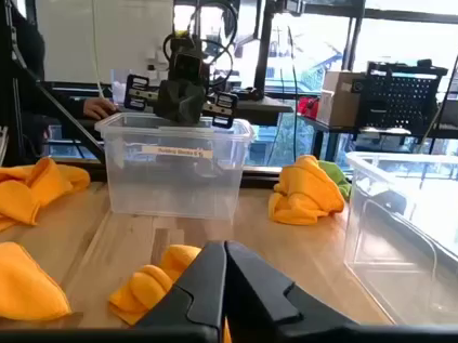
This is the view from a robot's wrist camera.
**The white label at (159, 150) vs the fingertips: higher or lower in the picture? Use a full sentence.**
In the picture, the white label at (159, 150) appears higher than the fingertips.

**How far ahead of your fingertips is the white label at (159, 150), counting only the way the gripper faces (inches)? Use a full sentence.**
The forward offset of the white label at (159, 150) from the gripper's fingertips along the gripper's pointing direction is 17.2 inches.

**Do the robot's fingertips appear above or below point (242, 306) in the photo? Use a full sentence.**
The robot's fingertips appear above point (242, 306) in the photo.

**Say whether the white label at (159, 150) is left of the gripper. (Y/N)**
Y.

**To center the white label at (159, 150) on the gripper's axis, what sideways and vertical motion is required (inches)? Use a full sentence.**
To line the gripper up with the white label at (159, 150) in its own frame, it should move 2.6 inches to the left and 2.7 inches down.

